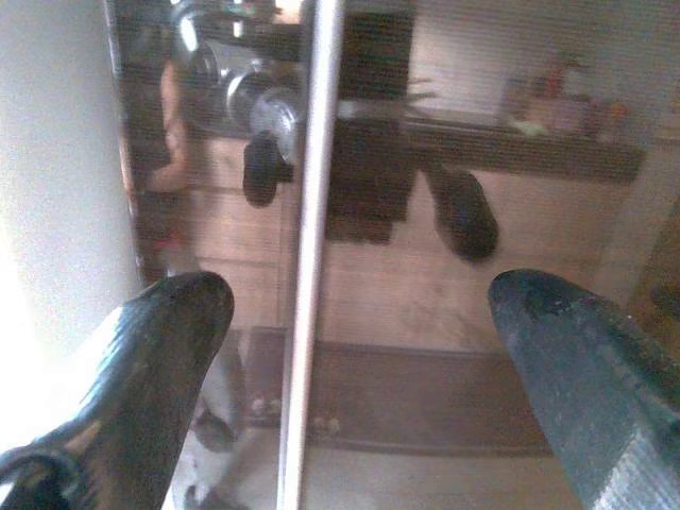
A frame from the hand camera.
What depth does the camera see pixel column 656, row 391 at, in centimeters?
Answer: Approximately 5.6 cm.
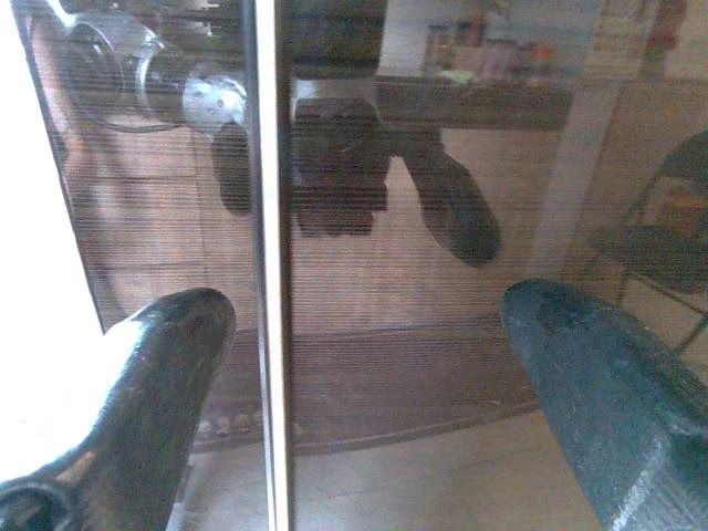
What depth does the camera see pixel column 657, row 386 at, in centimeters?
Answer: Approximately 6.1 cm.
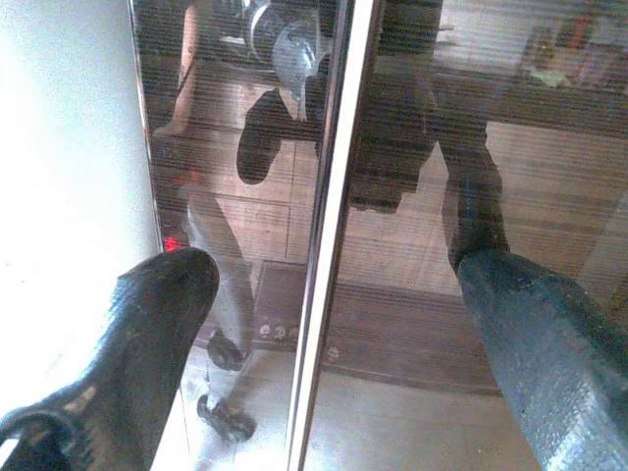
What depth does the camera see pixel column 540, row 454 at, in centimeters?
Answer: Approximately 6.6 cm.
